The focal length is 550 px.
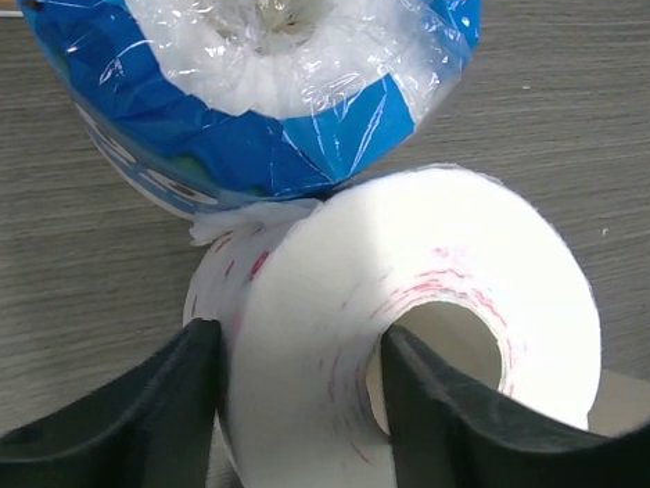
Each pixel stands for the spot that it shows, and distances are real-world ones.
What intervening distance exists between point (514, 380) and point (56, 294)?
17.4cm

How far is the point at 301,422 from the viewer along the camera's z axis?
127 millimetres

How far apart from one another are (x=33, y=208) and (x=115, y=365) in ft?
0.232

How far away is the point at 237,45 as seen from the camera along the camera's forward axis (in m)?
0.122

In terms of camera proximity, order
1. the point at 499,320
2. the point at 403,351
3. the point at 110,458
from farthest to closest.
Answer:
the point at 499,320, the point at 403,351, the point at 110,458

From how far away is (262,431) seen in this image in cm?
12.5

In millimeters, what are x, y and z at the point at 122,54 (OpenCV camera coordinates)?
(-43, -40, 116)

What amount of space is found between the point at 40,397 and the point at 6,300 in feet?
0.134

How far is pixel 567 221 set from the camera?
295 millimetres

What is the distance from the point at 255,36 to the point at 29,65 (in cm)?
13.8

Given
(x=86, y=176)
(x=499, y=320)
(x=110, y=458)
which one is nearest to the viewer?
(x=110, y=458)

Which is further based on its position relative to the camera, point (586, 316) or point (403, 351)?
point (586, 316)

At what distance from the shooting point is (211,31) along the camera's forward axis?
12.0 cm

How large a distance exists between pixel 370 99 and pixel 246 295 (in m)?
0.055

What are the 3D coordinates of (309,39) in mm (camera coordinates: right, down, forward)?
(-4, -47, 128)

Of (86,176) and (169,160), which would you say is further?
(86,176)

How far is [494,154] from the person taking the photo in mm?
281

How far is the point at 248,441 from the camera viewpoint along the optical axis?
0.124 meters

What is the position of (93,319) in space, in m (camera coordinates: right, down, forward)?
(-0.094, 0.031, 0.218)

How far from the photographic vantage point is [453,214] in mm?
141

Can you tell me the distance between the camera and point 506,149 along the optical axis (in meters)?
0.284

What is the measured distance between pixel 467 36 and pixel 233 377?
0.103m
